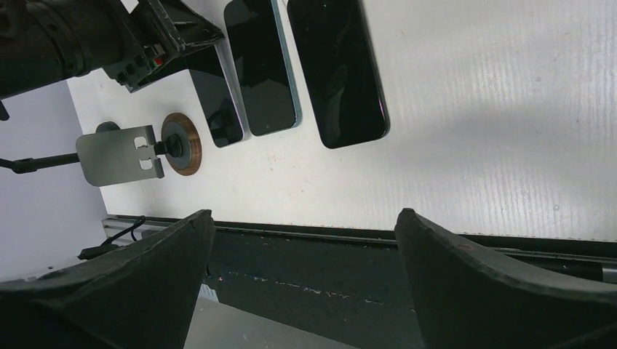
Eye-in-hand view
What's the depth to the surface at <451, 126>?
Estimated at 247mm.

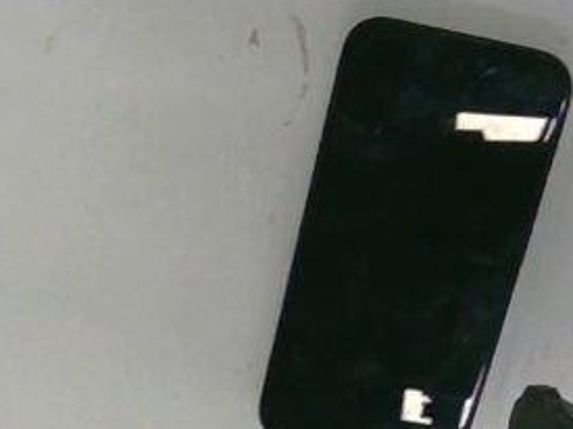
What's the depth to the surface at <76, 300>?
Estimated at 339mm.

